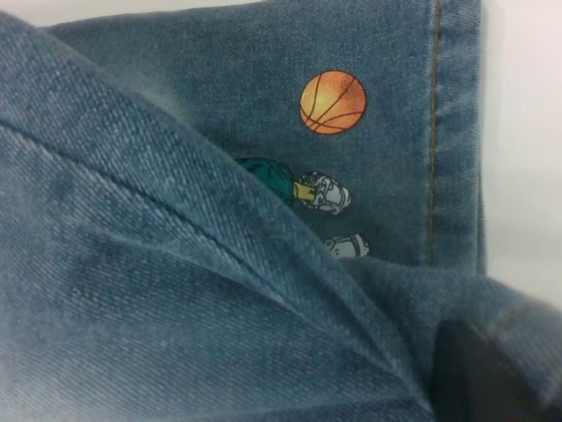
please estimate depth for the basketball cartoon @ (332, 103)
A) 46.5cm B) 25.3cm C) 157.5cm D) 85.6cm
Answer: B
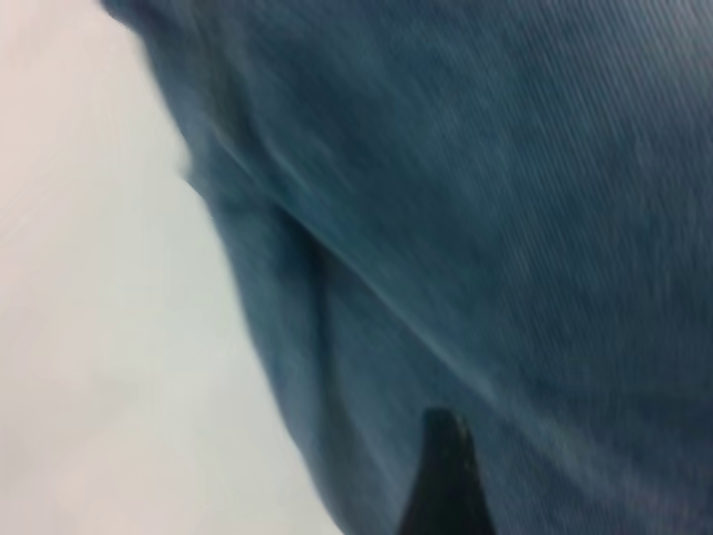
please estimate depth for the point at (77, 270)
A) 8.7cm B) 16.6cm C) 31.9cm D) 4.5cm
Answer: C
